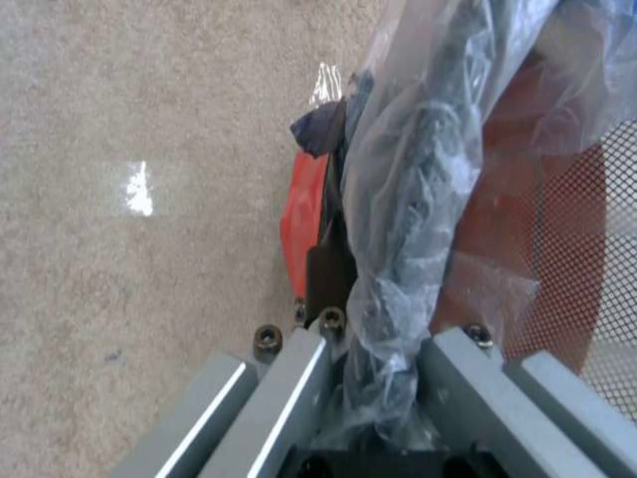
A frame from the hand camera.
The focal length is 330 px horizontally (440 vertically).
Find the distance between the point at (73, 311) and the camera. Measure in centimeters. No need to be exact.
about 32 cm
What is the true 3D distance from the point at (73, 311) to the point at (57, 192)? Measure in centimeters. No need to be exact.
about 9 cm
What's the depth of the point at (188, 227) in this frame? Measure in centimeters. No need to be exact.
about 35 cm
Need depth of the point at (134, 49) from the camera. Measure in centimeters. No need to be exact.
about 33 cm
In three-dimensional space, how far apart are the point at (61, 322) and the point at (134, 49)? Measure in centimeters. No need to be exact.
about 22 cm
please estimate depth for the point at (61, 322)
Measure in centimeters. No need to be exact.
about 32 cm
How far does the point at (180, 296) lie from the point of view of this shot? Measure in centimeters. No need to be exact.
about 35 cm
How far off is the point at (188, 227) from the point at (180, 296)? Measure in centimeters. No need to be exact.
about 6 cm
